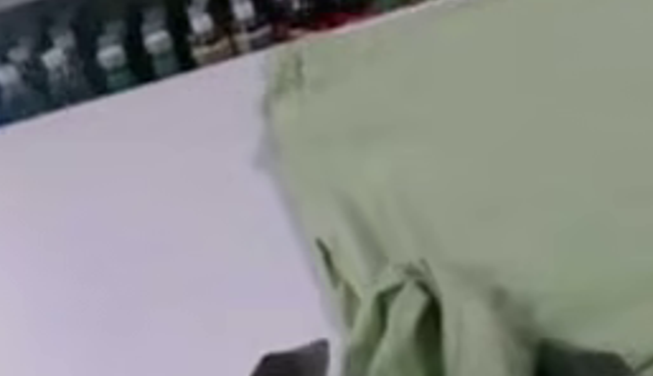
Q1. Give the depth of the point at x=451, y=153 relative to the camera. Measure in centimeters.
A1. About 34.5 cm.

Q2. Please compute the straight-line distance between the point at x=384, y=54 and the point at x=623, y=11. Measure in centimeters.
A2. About 12.3 cm.

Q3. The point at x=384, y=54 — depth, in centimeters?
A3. About 43.7 cm.

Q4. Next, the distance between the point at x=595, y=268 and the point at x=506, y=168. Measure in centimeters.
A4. About 6.8 cm.

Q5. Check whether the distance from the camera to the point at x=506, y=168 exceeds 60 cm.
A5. No.

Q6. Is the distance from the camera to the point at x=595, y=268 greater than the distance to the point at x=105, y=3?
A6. No.

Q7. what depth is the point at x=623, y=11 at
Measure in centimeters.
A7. About 40.7 cm.

